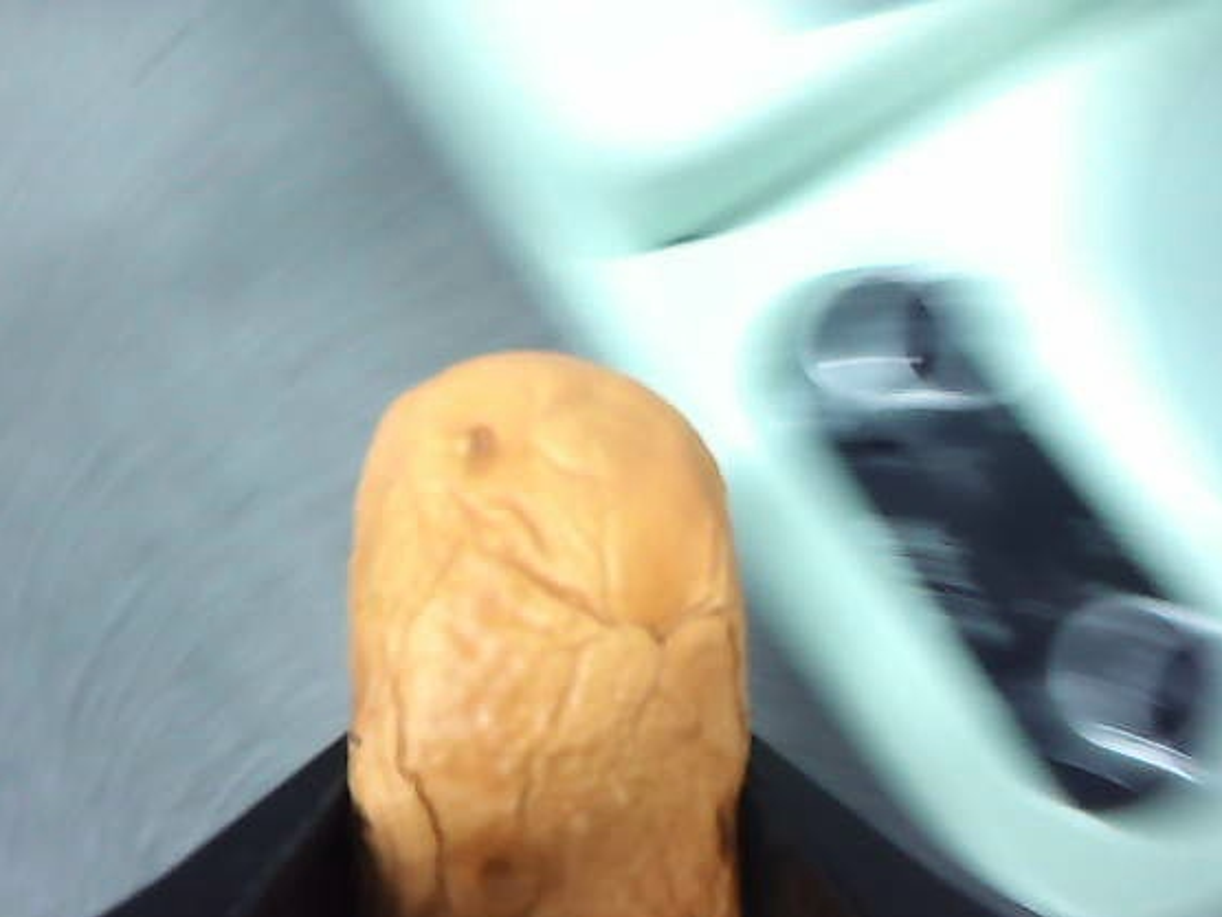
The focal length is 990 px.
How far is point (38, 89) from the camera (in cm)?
29.7
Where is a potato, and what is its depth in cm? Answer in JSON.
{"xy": [546, 704], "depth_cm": 9.6}
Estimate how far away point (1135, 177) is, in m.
0.223
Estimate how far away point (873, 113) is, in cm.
21.2
